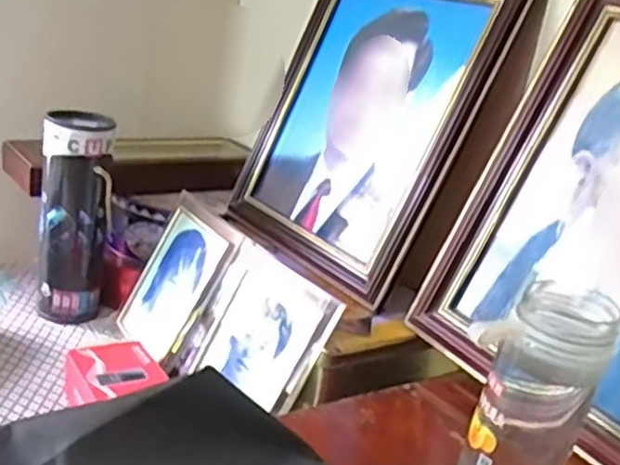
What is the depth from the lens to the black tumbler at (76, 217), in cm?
94.8
